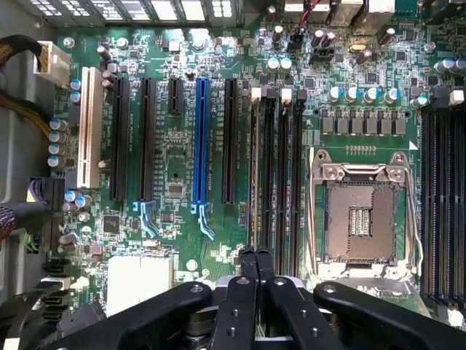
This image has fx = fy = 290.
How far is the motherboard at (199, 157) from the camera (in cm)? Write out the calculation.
Physical span ≈ 26.8 cm
Edges: (50, 157), (421, 157)
Span in the image = 421 - 50 = 371 px
Distance = focal length · physical span / span in the image = 290 · 26.8 / 371 = 20.9 cm
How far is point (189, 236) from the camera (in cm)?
21.0
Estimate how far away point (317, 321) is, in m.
0.08
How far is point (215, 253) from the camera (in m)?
0.21
